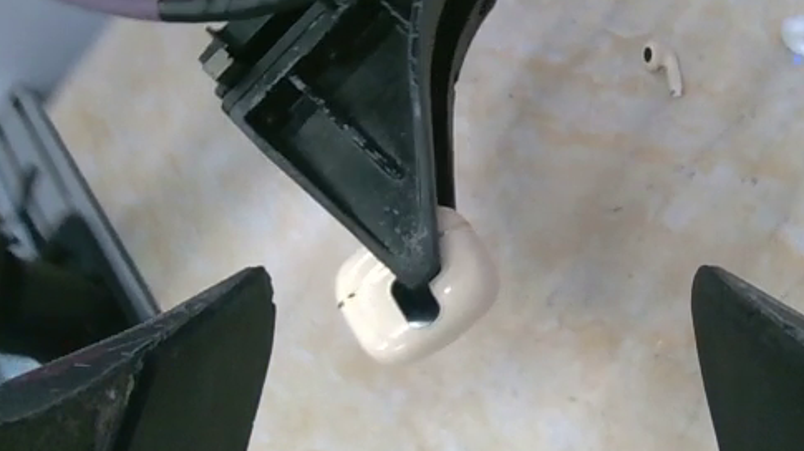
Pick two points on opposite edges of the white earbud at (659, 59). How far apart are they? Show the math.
Real size ≈ 2.6 cm
Endpoints: (646, 45), (682, 83)
Apparent size = √((682 - 646)² + (83 - 45)²) = 52 px
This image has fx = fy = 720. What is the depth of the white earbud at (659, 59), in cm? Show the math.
Distance from the camera = focal length · real size / apparent size = 720 · 2.6 / 52 = 36.0 cm
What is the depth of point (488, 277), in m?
0.24
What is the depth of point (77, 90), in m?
0.63
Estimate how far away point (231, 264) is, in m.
0.46
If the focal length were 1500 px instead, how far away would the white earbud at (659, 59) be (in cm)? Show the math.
Distance from the camera = focal length · real size / apparent size = 1500 · 2.6 / 52 = 75.0 cm
